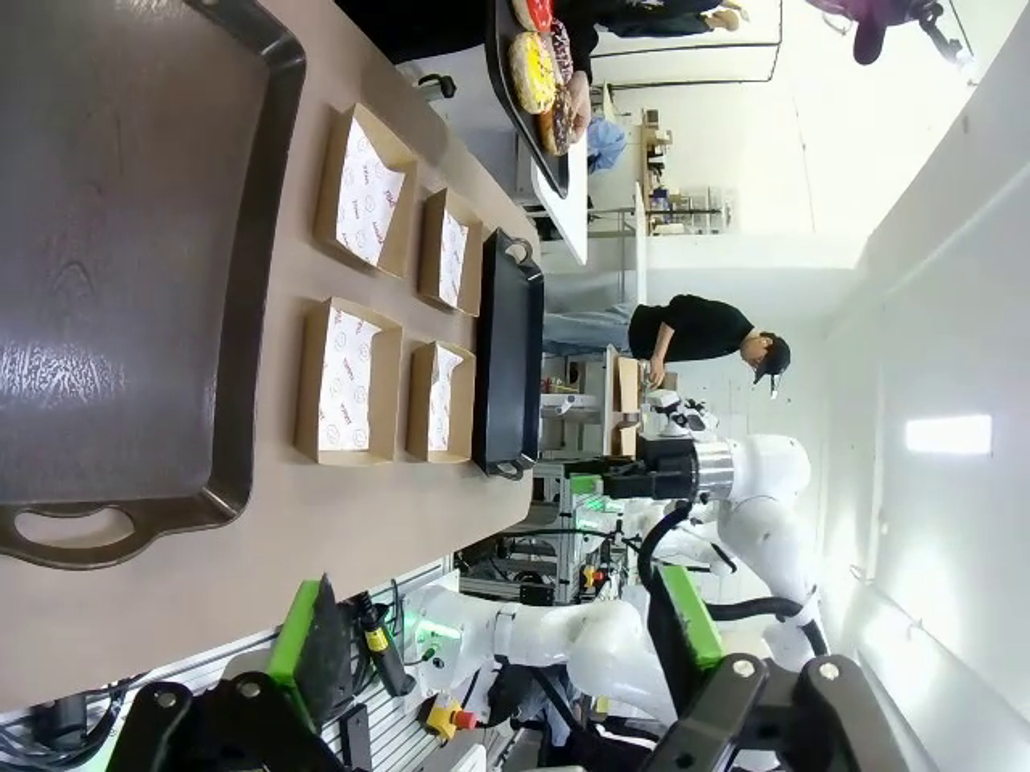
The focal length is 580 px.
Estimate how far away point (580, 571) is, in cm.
254.7
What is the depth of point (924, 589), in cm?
231.4
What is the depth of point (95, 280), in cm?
27.7
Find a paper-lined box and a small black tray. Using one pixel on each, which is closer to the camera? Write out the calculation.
Paper-lined box: at (435, 365), depth ≈ 67.1 cm
Small black tray: at (512, 385), depth ≈ 103.4 cm
Depths: 67.1 < 103.4
Closer: paper-lined box
